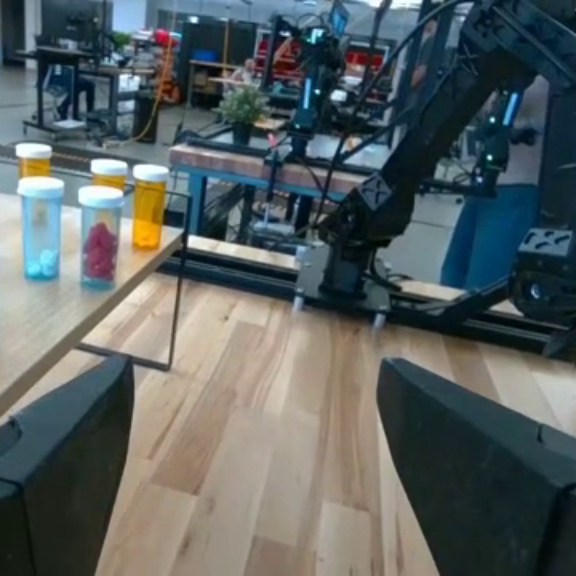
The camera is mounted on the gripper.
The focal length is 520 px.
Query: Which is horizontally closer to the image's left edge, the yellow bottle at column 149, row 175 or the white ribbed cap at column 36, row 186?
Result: the white ribbed cap
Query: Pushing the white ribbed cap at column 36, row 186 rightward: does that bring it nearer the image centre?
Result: yes
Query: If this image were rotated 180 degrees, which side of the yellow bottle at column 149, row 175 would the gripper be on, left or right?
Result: left
